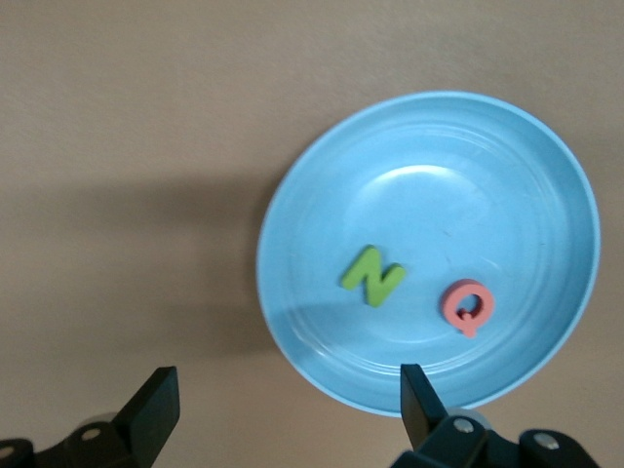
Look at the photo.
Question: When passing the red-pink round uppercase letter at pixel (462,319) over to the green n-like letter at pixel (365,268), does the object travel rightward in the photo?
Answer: No.

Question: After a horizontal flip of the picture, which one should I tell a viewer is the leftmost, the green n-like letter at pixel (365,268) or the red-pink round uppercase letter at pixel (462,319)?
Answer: The red-pink round uppercase letter.

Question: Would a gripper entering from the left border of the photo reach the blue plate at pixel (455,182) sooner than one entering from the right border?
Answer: No.

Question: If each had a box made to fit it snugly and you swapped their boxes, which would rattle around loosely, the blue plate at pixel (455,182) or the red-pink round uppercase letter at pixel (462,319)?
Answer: The red-pink round uppercase letter.

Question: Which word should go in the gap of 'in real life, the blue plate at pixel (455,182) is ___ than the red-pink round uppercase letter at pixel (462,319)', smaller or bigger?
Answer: Bigger.

